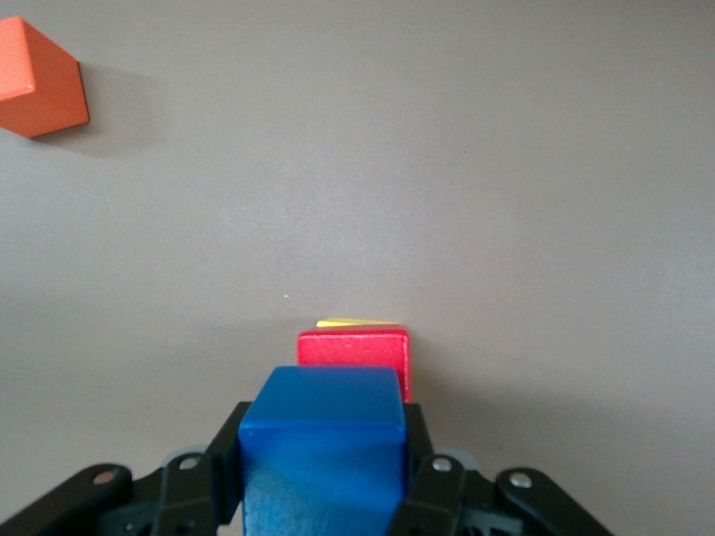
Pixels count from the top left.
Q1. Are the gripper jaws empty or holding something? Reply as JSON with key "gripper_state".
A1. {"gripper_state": "holding something"}

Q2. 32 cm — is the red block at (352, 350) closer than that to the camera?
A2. yep

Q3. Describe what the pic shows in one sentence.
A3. A black gripper holds a blue block in front of a red block with a bit of yellow behind it, while an orange block sits at the upper left on a plain grey surface.

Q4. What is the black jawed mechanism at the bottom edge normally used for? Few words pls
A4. Gripping and holding objects

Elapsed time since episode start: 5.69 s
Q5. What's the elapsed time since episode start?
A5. 5.69 s

